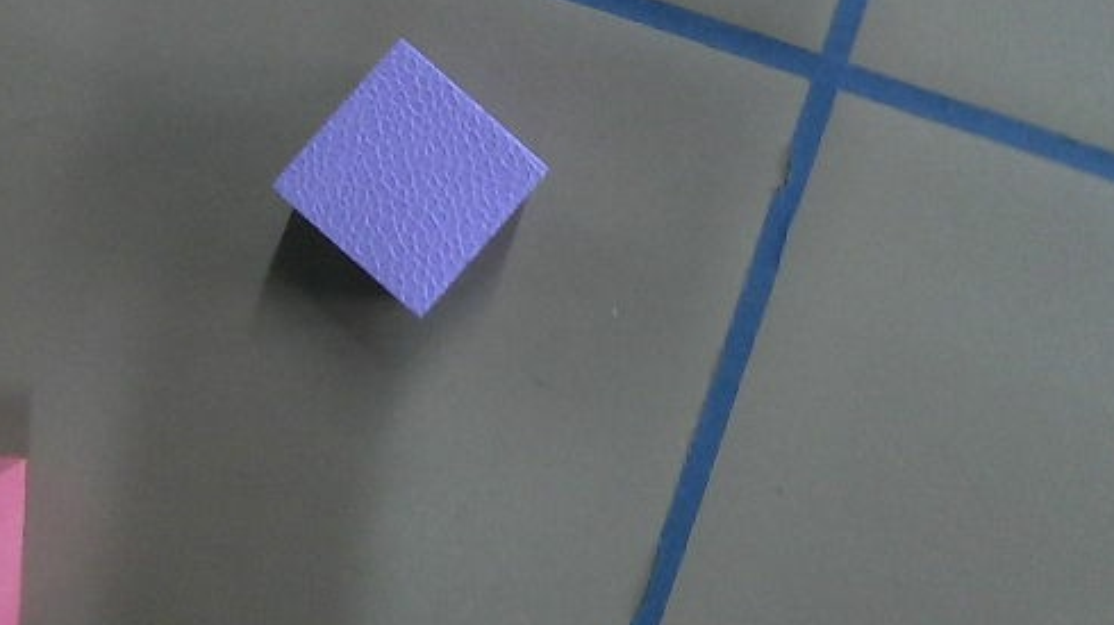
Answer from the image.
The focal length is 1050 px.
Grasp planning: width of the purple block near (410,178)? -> ~54 millimeters
